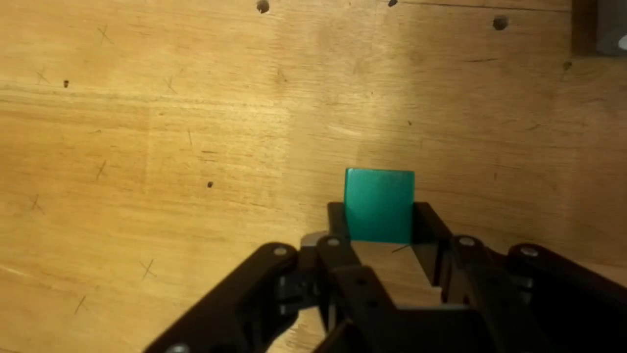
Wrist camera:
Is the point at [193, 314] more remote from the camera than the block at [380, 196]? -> No.
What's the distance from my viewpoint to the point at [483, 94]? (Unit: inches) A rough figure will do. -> Roughly 9 in.
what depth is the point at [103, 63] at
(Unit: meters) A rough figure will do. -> Roughly 0.28 m.
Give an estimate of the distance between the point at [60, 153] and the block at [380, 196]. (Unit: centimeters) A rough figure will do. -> Roughly 26 cm.
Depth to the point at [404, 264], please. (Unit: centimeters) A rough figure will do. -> Roughly 25 cm.
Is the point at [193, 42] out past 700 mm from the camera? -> No.
